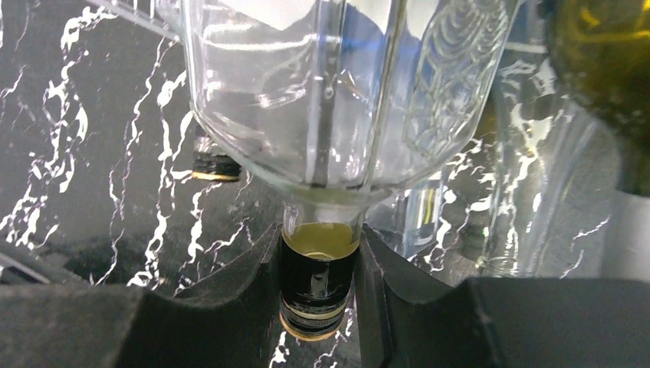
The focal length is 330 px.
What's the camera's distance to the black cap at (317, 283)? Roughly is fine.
0.12m
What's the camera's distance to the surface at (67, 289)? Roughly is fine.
0.03m
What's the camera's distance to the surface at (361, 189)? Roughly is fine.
0.11m
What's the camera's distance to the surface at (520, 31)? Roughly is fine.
0.20m
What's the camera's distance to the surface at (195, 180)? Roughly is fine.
0.26m
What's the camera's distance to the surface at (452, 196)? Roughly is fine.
0.22m
